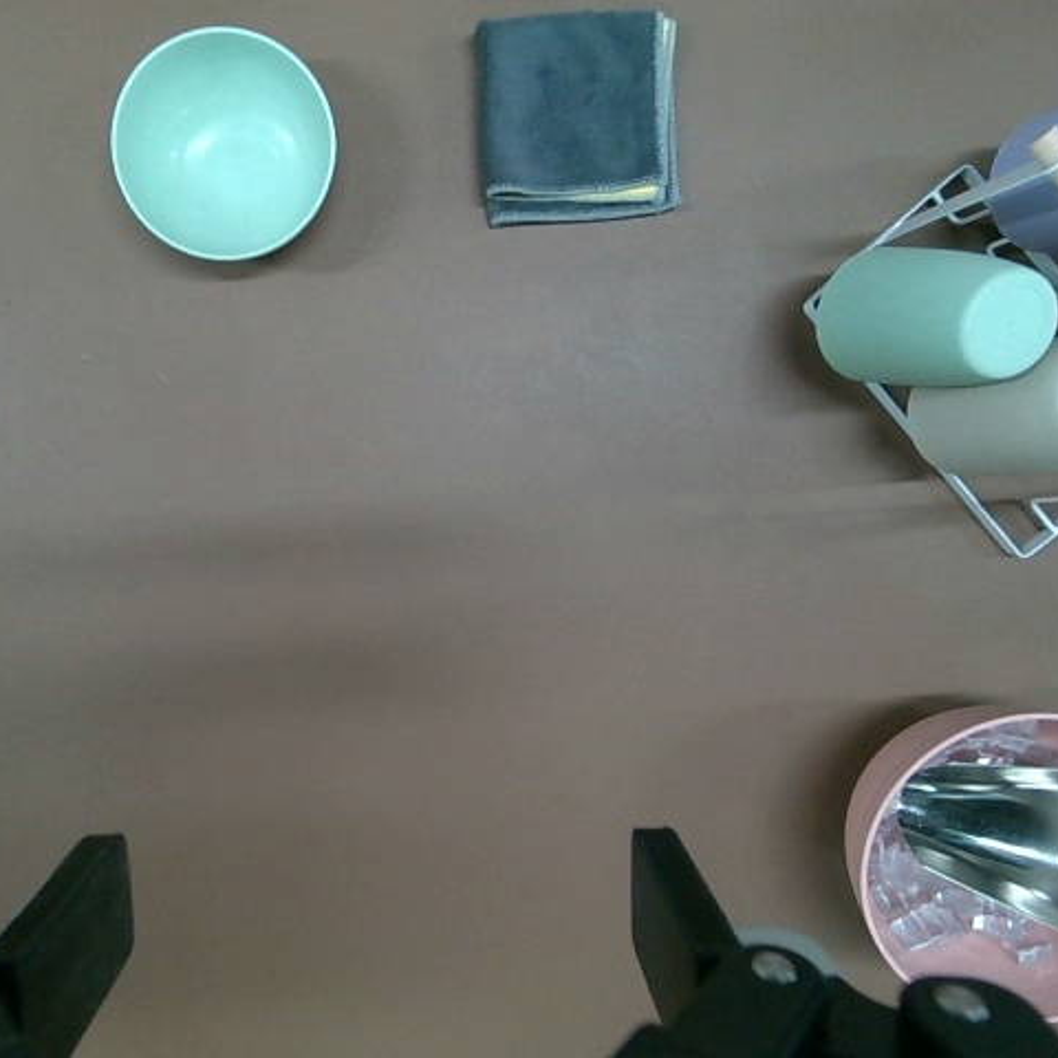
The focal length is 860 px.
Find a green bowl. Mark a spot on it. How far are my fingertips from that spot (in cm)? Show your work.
Where the fingertips would meet: at (383, 843), depth ≈ 16.4 cm
Green bowl: at (221, 126), depth ≈ 55.0 cm
Ahead = object depth - fingertip depth = 55.0 - 16.4 = 38.6 cm
Right of the fingertips ≈ -13.1 cm
Down from the fingertips ≈ -32.3 cm
Distance = √(ahead² + right² + down²) = √(38.6² + (-13.1)² + (-32.3)²) = 52.0 cm
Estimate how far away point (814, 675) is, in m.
0.587
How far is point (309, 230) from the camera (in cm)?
56.4
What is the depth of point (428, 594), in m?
0.590
